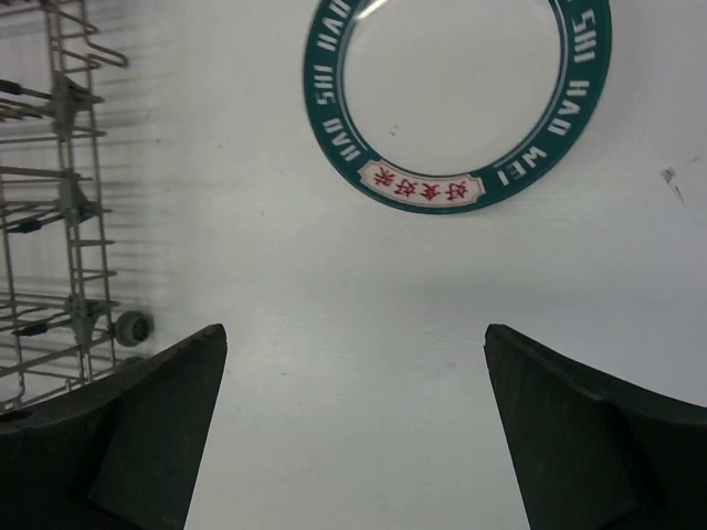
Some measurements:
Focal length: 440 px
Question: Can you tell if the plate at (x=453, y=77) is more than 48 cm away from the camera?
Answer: Nope.

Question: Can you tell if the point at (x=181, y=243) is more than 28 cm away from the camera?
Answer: Yep.

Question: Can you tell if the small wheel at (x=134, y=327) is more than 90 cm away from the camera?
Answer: Nope.

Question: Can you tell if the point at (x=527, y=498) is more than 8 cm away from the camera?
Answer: Yep.

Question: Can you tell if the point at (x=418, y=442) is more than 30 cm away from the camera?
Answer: Yep.

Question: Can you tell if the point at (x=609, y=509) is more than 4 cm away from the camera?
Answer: Yep.

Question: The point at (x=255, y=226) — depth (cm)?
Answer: The range from the camera to the point at (x=255, y=226) is 39.3 cm.

